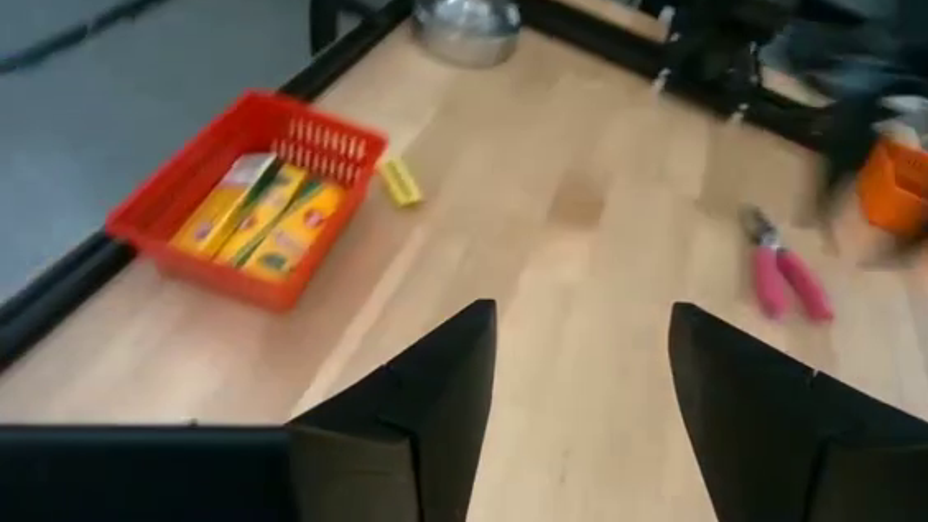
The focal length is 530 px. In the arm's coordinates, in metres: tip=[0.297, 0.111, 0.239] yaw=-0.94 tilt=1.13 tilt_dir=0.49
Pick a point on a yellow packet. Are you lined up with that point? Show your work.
Yellow packet: at (275, 198)
Going straight down, the gripper lands: below the picture
Offset right in the picture ≈ -0.143 m
Offset up in the picture ≈ 0.226 m
Picture right, in the arm's axes = (cos(yaw), sin(yaw)) = (cos(-0.94), sin(-0.94)) = (0.590, -0.808)
Picture up, in the arm's axes = (-sin(yaw), cos(yaw)) = (0.808, 0.590)
Move = offset right · picture right + offset up · picture up = -0.143 · (0.590, -0.808) + 0.226 · (0.808, 0.590) = (0.098, 0.249) m
Target = tip + move = (0.297, 0.111) + (0.098, 0.249) = (0.395, 0.360) m
Length of the move = √(0.098² + 0.249²) = 0.268 m
Lined up (within 0.02 m)? 0.268 ≥ 0.02, so no
